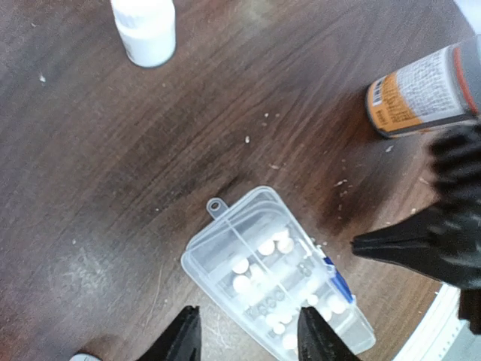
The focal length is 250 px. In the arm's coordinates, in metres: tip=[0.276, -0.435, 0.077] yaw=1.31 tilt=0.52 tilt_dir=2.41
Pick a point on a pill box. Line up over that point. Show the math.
Pill box: at (252, 259)
Spot straight below the gripper: (224, 274)
Gap right in the picture ~ 0.018 m
Gap up in the picture ~ 0.009 m
Picture right, in the arm's axes = (cos(yaw), sin(yaw)) = (cos(1.31), sin(1.31)) = (0.258, 0.966)
Picture up, in the arm's axes = (-sin(yaw), cos(yaw)) = (-0.966, 0.258)
Move = gap right * picture right + gap up * picture up = 0.018 * (0.258, 0.966) + 0.009 * (-0.966, 0.258) = (-0.004, 0.020) m
New position = tip + move = (0.276, -0.435) + (-0.004, 0.020) = (0.272, -0.415) m
Distance to move = sqrt((-0.004)**2 + 0.020**2) = 0.02040 m
Already lined up (within 0.02 m)? 0.02040 >= 0.02, so no
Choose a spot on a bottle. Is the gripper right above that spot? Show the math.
Bottle: at (431, 94)
Spot straight below the gripper: (224, 274)
Gap right in the picture ~ 0.112 m
Gap up in the picture ~ 0.112 m
Picture right, in the arm's axes = (cos(yaw), sin(yaw)) = (cos(1.31), sin(1.31)) = (0.258, 0.966)
Picture up, in the arm's axes = (-sin(yaw), cos(yaw)) = (-0.966, 0.258)
Move = gap right * picture right + gap up * picture up = 0.112 * (0.258, 0.966) + 0.112 * (-0.966, 0.258) = (-0.079, 0.137) m
New position = tip + move = (0.276, -0.435) + (-0.079, 0.137) = (0.197, -0.298) m
Distance to move = sqrt((-0.079)**2 + 0.137**2) = 0.158 m
Lined up (within 0.02 m)? 0.158 >= 0.02, so no
